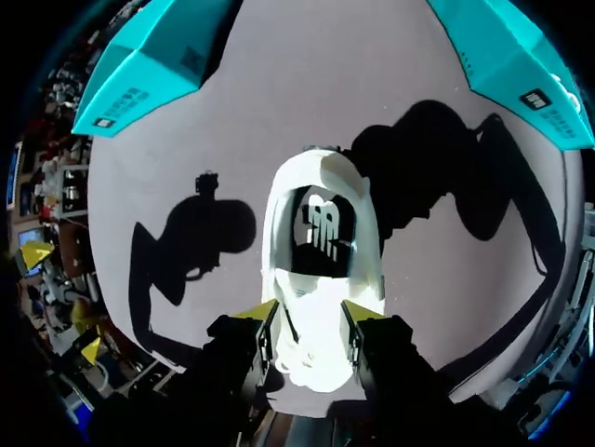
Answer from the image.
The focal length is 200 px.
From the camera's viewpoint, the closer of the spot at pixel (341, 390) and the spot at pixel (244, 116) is the spot at pixel (244, 116).
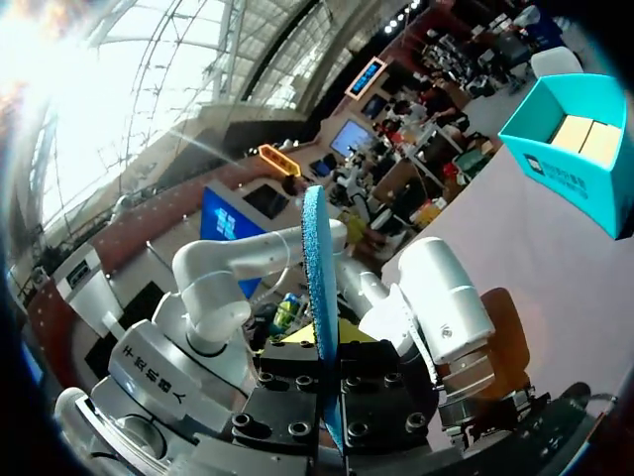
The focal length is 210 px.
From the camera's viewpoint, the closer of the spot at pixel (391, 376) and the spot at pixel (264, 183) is the spot at pixel (391, 376).
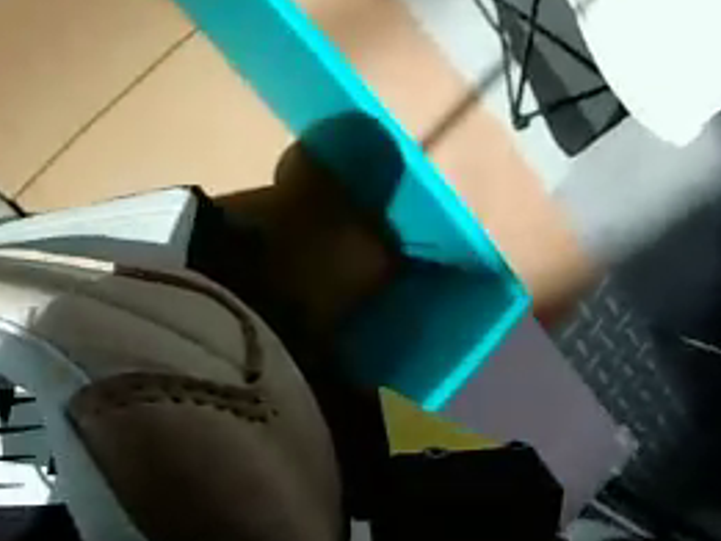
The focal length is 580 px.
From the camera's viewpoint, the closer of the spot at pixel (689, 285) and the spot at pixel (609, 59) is the spot at pixel (609, 59).
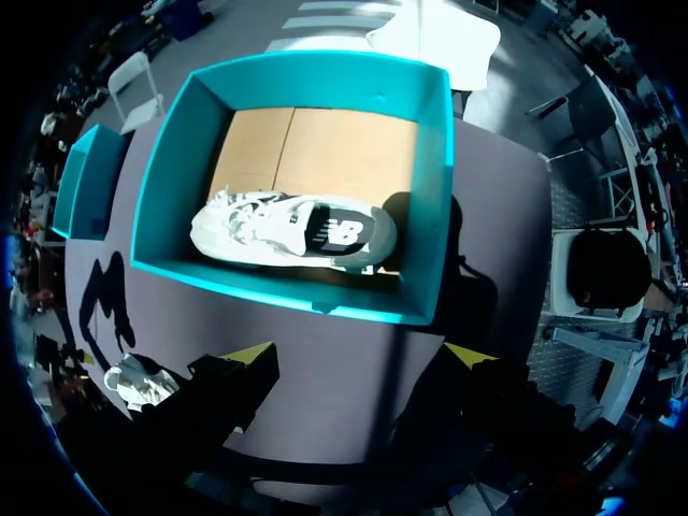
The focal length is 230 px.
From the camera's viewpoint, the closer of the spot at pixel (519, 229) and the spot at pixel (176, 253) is the spot at pixel (176, 253).
